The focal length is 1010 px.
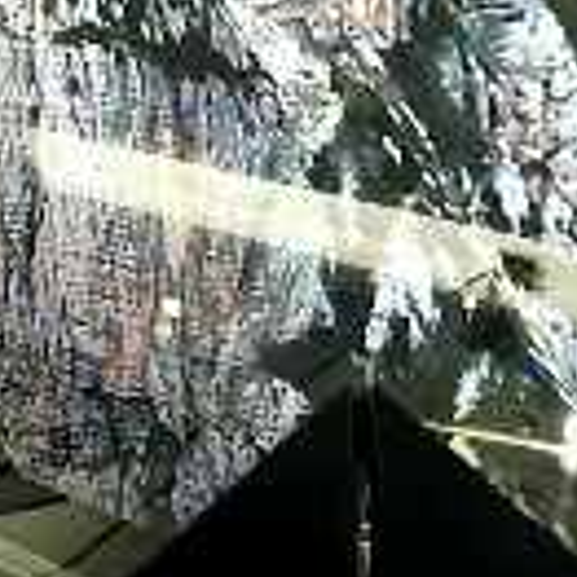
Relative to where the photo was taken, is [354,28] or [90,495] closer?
[354,28]

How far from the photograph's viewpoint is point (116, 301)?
0.42 m

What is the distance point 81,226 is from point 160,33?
0.09m

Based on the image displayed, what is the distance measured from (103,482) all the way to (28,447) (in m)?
0.04

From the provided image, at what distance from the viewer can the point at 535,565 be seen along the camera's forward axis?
0.348 feet

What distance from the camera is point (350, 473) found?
0.13m

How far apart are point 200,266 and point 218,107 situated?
63mm

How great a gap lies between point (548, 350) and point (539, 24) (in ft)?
0.34

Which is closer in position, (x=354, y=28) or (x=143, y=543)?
(x=354, y=28)

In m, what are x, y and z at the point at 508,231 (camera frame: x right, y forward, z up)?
(0.070, 0.324, 0.018)

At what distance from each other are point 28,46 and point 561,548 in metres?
0.34

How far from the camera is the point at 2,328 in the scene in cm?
45.7

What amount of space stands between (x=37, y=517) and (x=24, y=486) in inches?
0.66

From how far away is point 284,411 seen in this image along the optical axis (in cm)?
39.4

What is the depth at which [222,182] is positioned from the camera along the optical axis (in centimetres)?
37.2

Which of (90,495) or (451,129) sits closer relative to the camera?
(451,129)

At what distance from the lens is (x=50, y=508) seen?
480 millimetres

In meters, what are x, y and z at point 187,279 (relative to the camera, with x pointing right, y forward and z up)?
(-0.040, 0.395, 0.003)

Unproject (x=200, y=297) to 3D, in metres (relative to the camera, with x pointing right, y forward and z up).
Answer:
(-0.034, 0.394, -0.003)

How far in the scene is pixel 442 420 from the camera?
0.36 m

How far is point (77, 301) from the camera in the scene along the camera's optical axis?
1.404 feet
